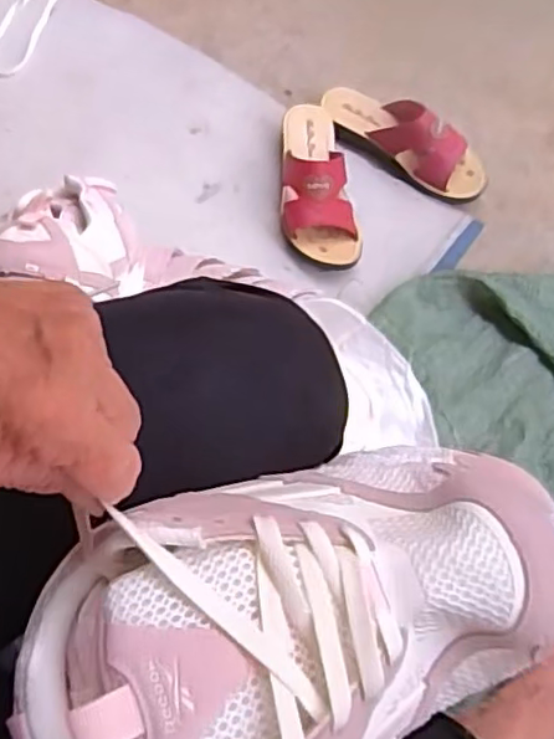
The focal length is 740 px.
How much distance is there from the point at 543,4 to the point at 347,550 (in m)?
1.151

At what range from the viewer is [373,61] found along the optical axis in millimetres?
1047

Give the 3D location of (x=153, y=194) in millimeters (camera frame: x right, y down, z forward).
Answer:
(-159, -225, 908)

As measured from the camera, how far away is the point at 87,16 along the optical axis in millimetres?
990

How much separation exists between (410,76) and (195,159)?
0.358m

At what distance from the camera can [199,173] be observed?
36.02 inches

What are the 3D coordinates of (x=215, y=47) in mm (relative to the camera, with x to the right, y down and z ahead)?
(-89, -463, 1002)

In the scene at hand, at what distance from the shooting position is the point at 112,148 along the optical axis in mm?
919

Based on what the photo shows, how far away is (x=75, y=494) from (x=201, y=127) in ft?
2.467

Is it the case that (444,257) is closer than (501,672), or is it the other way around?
(501,672)

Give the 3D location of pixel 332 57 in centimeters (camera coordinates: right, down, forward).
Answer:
(7.9, -45.8, 103.9)

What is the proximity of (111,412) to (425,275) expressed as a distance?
65.6 centimetres

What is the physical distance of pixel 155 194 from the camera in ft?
2.977

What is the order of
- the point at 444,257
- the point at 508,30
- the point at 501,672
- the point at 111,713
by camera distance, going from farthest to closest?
the point at 508,30 > the point at 444,257 > the point at 501,672 > the point at 111,713

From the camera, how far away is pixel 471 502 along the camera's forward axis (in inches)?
12.32

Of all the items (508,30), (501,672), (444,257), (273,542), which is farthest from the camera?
(508,30)

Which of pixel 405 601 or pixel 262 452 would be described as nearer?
pixel 405 601

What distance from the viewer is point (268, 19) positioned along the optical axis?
1.053 m

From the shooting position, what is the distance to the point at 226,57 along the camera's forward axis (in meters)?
0.992

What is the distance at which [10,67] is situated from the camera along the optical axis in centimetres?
94.1

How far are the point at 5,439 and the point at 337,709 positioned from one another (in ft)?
0.483

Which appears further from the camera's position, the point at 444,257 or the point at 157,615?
the point at 444,257

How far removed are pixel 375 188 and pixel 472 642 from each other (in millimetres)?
688
